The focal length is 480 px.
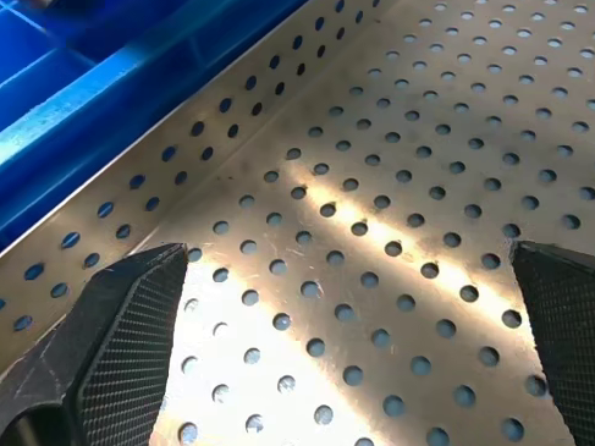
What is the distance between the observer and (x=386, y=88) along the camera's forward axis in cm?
24.0

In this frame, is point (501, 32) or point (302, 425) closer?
point (302, 425)

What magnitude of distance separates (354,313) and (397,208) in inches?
1.97

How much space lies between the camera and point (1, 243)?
0.17 metres

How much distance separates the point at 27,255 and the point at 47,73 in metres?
0.09

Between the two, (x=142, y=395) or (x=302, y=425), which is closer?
(x=142, y=395)

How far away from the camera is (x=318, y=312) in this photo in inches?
7.25

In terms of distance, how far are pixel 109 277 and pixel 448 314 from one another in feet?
0.44

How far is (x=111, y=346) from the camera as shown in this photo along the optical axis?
0.07m

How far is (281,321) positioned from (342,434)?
44mm

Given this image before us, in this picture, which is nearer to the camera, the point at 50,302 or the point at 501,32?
the point at 50,302

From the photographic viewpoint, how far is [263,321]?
0.605ft

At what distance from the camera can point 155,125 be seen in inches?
7.03

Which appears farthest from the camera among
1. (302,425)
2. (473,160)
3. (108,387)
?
(473,160)

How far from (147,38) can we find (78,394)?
0.15 meters

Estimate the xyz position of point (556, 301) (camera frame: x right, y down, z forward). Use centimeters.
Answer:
(4.6, 1.4, 8.6)

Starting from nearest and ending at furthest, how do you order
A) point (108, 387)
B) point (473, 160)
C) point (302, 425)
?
point (108, 387) → point (302, 425) → point (473, 160)

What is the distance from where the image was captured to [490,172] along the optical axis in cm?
20.8

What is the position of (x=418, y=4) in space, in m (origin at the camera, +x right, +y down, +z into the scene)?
(0.069, -0.124, 0.270)

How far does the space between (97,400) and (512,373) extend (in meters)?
0.14

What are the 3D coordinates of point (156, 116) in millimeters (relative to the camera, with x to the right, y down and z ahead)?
(-55, -42, 189)

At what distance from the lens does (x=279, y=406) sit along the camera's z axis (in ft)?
0.55

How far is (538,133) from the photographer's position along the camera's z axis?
0.706ft
